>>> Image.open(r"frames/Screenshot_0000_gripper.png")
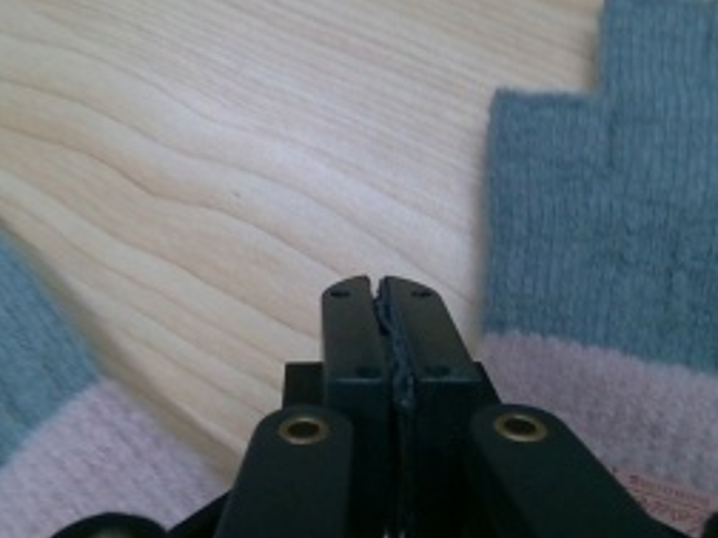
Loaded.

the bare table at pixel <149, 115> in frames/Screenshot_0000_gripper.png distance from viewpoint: 17.9 centimetres
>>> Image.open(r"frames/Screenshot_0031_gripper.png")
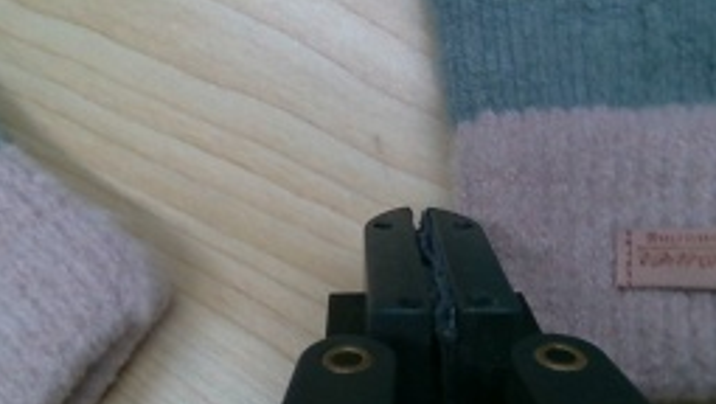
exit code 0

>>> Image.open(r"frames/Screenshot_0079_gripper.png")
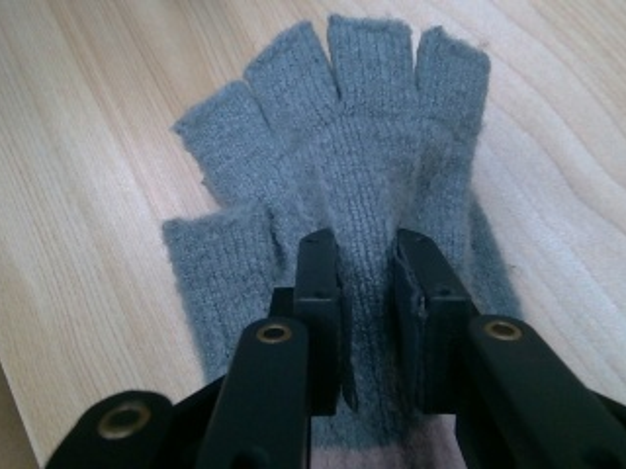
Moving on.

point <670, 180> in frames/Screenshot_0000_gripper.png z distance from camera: 15.4 centimetres
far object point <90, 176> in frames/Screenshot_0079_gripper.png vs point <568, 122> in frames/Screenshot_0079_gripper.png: Point <90, 176> in frames/Screenshot_0079_gripper.png
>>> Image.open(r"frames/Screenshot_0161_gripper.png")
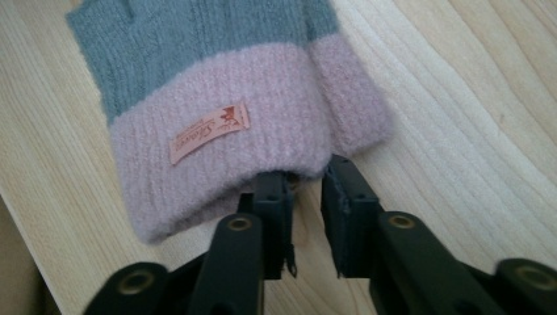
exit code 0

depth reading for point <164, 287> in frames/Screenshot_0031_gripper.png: 12.4 centimetres
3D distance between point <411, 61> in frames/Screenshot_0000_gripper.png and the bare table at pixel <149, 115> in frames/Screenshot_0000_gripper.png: 7.7 centimetres
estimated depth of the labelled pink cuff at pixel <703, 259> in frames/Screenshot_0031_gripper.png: 11.1 centimetres
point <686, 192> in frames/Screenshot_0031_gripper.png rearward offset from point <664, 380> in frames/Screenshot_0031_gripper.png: 2.7 centimetres
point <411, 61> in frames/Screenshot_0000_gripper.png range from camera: 17.8 centimetres
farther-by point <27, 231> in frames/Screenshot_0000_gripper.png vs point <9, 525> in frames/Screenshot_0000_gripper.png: 4.5 centimetres
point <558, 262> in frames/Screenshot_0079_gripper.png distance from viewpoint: 15.0 centimetres
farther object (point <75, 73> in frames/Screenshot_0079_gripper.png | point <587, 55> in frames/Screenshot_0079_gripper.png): Point <75, 73> in frames/Screenshot_0079_gripper.png
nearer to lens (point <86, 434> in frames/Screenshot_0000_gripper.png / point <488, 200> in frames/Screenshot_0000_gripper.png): Point <86, 434> in frames/Screenshot_0000_gripper.png
